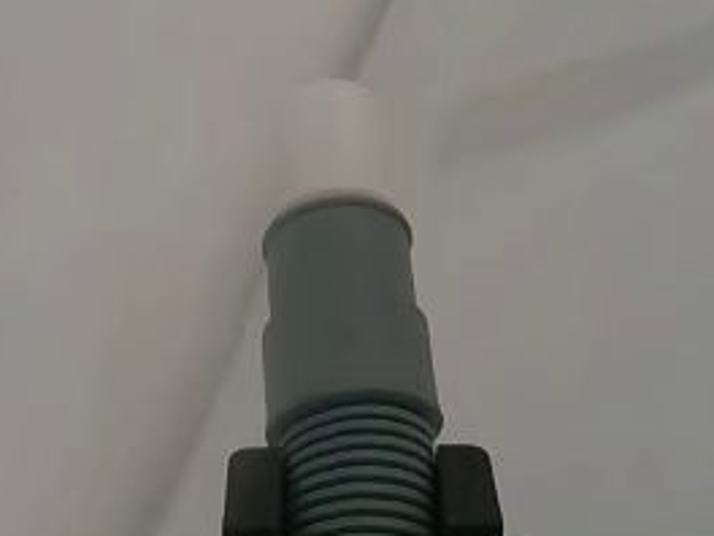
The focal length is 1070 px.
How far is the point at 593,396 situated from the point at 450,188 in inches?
3.07

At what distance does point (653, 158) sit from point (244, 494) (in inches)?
6.07

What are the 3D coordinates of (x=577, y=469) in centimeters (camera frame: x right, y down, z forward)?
(4.4, 4.1, 21.3)

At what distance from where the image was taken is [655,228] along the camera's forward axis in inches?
9.73

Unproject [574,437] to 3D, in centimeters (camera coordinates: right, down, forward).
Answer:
(4.5, 3.5, 21.8)

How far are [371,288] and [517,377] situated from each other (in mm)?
77

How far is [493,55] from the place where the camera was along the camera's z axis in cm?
30.7

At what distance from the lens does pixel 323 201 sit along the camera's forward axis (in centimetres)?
17.3

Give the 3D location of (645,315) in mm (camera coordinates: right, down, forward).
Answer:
(62, 11, 232)

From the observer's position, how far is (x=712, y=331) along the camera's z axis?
0.224 meters

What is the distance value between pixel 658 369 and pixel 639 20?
11.5cm

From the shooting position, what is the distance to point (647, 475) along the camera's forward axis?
207 millimetres

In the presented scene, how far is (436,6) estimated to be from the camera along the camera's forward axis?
1.096ft

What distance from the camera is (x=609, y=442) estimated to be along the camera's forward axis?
214mm

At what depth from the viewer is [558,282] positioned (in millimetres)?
247

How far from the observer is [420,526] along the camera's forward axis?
5.75 inches
